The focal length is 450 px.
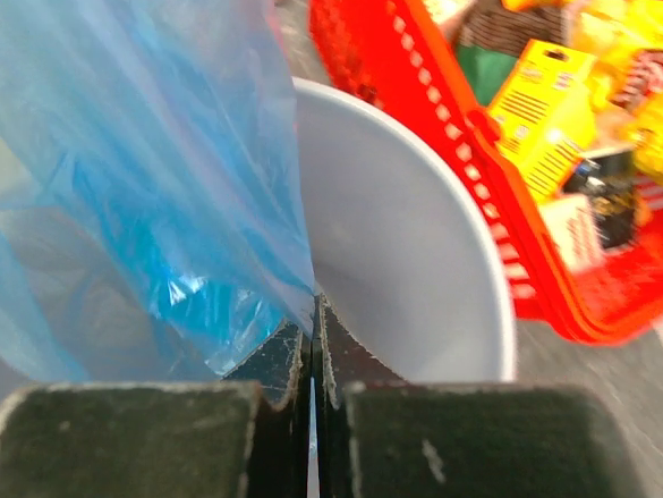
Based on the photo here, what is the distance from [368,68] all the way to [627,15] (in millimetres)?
231

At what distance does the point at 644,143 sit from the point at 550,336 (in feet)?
0.752

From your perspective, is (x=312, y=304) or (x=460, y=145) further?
(x=460, y=145)

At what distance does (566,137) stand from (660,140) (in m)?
0.136

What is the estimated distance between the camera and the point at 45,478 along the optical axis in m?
0.029

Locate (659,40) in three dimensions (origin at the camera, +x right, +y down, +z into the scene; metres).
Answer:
(0.286, -0.182, 0.394)

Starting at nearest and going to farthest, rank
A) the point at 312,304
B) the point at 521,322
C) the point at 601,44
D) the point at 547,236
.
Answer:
the point at 312,304
the point at 547,236
the point at 601,44
the point at 521,322

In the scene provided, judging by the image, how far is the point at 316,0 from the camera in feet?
1.558

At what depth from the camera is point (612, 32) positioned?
15.74 inches

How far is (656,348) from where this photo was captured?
55.4cm

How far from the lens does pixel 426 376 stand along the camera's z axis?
10.66 inches

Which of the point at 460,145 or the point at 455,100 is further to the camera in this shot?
the point at 460,145

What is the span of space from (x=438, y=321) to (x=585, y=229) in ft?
0.773

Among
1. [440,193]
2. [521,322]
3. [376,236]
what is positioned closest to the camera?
[440,193]

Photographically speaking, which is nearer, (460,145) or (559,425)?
(559,425)

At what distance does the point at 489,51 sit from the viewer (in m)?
0.442

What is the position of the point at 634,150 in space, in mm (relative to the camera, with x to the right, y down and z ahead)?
(304, -99, 452)

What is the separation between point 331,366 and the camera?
8.6 cm

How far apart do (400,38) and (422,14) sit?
4.3 cm

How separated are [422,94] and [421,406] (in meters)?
0.341

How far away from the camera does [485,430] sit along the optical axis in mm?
32

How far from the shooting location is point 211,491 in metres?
0.029

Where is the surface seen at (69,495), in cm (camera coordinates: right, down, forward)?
(-1.7, 1.6, 2.9)
